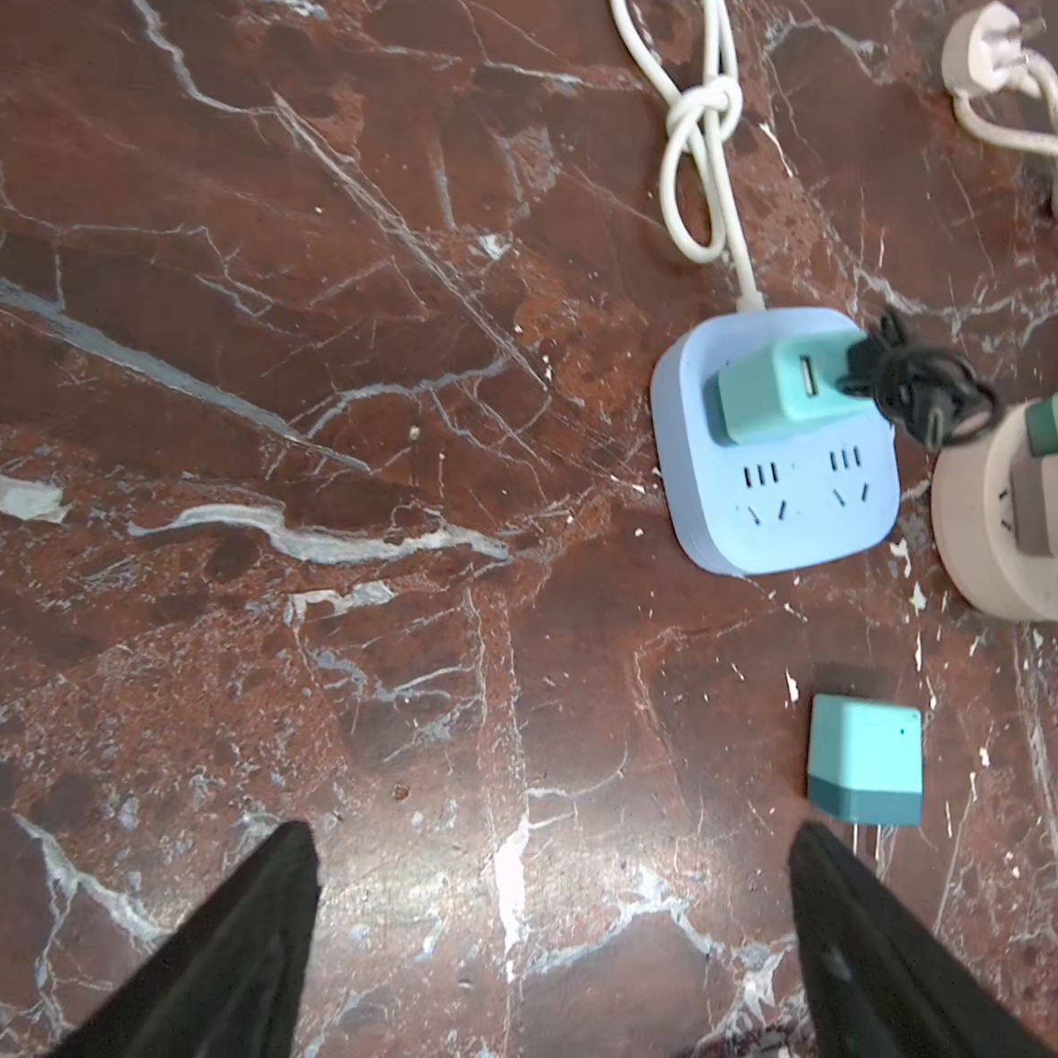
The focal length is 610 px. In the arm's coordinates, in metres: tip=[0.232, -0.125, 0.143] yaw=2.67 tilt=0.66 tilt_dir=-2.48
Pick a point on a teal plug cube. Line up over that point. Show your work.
Teal plug cube: pixel (864, 740)
Going straight down, the gripper lands at: (433, 710)
Gap right in the picture ≈ 0.170 m
Gap up in the picture ≈ -0.016 m
Picture right, in the arm's axes = (cos(yaw), sin(yaw)) = (cos(2.67), sin(2.67)) = (-0.891, 0.454)
Picture up, in the arm's axes = (-sin(yaw), cos(yaw)) = (-0.454, -0.891)
Move = gap right × picture right + gap up × picture up = 0.170 × (-0.891, 0.454) + (-0.016) × (-0.454, -0.891) = (-0.144, 0.091) m
Target = tip + move = (0.232, -0.125) + (-0.144, 0.091) = (0.088, -0.034) m
Distance to move = √((-0.144)² + 0.091²) = 0.170 m
Already lined up (within 0.02 m)? 0.170 ≥ 0.02, so no
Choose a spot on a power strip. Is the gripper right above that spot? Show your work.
Power strip: pixel (774, 507)
Going straight down, the gripper lands at: (433, 710)
Gap right in the picture ≈ 0.126 m
Gap up in the picture ≈ 0.071 m
Picture right, in the arm's axes = (cos(yaw), sin(yaw)) = (cos(2.67), sin(2.67)) = (-0.891, 0.454)
Picture up, in the arm's axes = (-sin(yaw), cos(yaw)) = (-0.454, -0.891)
Move = gap right × picture right + gap up × picture up = 0.126 × (-0.891, 0.454) + 0.071 × (-0.454, -0.891) = (-0.145, -0.006) m
Target = tip + move = (0.232, -0.125) + (-0.145, -0.006) = (0.087, -0.131) m
Distance to move = √((-0.145)² + (-0.006)²) = 0.145 m
Lined up (within 0.02 m)? 0.145 ≥ 0.02, so no
